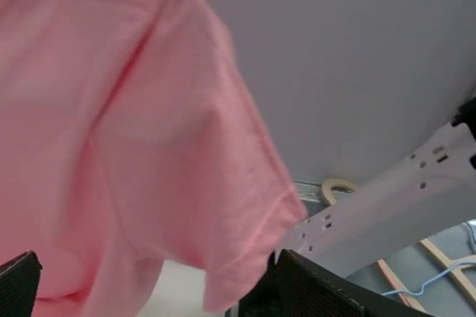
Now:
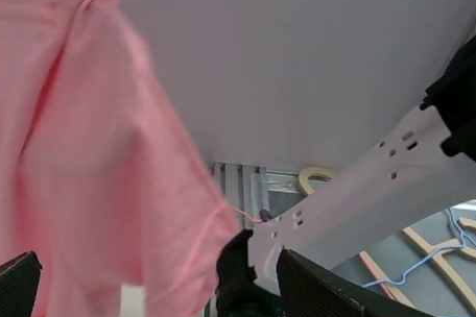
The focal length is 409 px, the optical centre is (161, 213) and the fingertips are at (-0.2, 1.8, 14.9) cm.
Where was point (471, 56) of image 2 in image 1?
out of view
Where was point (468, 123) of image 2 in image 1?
out of view
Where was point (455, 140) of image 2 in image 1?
out of view
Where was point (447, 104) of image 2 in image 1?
out of view
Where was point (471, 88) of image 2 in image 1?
out of view
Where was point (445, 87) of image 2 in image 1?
out of view
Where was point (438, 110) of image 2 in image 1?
[469, 127]
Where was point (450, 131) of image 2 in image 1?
out of view
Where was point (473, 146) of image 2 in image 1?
out of view
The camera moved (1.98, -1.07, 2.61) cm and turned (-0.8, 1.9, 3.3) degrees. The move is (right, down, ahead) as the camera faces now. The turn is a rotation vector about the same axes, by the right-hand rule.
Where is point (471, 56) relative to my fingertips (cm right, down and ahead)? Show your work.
Same point in image 1: out of view, so can't triangulate
Depth ≈ 25.6 cm
Right of the camera ≈ 19.7 cm
Down from the camera ≈ -10.0 cm
From the fingertips = (right, down, depth) − fingertips = (19.7, -10.0, 25.6) − (-0.2, 1.8, 14.9) = (19.9, -11.8, 10.7) cm
Between the fingers? no
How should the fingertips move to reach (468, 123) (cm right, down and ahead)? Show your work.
Same point in image 1: out of view, so can't triangulate
Depth ≈ 24.4 cm
Right of the camera ≈ 18.6 cm
Down from the camera ≈ -5.5 cm
From the fingertips = (right, down, depth) − fingertips = (18.6, -5.5, 24.4) − (-0.2, 1.8, 14.9) = (18.8, -7.3, 9.5) cm
Between the fingers? no
